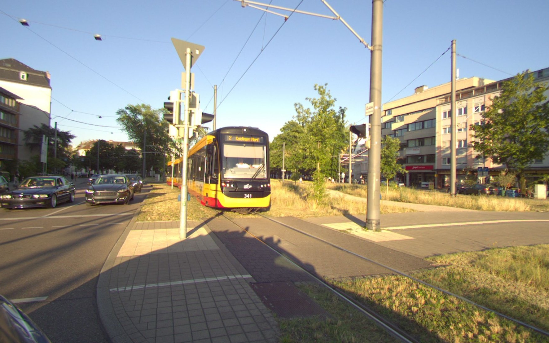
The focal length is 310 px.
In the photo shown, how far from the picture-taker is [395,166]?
24554mm

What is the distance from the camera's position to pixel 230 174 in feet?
37.7

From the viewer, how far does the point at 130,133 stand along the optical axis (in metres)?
78.7

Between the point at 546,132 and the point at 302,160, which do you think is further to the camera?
the point at 546,132

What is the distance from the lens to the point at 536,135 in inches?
1554

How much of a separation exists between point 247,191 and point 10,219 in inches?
319

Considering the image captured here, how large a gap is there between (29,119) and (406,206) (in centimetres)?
8038

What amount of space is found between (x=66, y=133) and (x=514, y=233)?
258ft

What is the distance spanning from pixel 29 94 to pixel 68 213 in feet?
242

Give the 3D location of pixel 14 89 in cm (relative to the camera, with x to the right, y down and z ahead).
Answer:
(-5621, -1728, 6480)

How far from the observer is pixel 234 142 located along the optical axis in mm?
11597

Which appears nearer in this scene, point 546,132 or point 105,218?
point 105,218

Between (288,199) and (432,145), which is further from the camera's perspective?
(432,145)

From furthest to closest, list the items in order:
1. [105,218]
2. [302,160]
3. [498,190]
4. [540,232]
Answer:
[498,190] > [302,160] > [105,218] > [540,232]

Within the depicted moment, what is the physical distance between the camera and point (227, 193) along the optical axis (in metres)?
11.0

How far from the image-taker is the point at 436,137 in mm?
62670

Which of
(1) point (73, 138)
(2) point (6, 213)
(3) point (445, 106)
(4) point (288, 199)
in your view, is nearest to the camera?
(2) point (6, 213)

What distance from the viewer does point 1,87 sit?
208 feet

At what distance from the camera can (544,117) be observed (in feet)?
117

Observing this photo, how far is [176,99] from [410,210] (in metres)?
10.8

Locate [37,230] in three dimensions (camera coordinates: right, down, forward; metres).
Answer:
(-6.27, 1.53, 8.01)

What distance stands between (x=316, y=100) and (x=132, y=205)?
10.2m

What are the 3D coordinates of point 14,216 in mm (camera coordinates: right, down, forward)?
(-9491, 1604, 11029)
